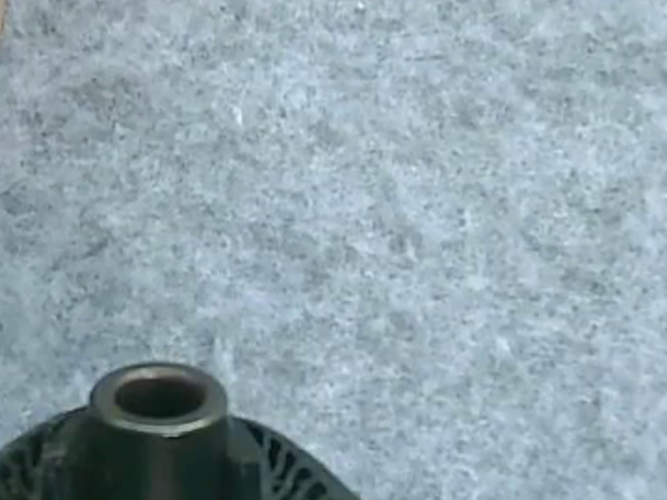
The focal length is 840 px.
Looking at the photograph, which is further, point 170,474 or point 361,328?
point 361,328

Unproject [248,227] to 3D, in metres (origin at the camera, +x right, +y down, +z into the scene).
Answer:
(-0.015, -0.004, 0.147)

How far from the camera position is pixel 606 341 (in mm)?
149

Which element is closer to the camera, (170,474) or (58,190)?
(170,474)

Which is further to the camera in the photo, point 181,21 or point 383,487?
point 181,21

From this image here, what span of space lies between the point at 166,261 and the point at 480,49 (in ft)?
0.232

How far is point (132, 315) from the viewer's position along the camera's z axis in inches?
5.50

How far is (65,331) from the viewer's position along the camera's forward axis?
13.7cm

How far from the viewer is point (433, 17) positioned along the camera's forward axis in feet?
0.539

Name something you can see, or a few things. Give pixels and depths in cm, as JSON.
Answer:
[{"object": "black sleeve", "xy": [153, 493], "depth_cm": 10.2}]

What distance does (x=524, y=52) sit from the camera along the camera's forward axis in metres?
0.164

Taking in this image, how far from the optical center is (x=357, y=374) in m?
0.142

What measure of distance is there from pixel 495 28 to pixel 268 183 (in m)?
0.053

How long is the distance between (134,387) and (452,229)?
6.6 centimetres

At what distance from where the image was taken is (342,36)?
0.161 meters

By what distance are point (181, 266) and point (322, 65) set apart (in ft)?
0.152

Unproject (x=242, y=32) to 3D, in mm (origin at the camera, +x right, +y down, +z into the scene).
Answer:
(-17, -41, 159)

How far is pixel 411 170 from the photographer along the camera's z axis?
15.4 cm
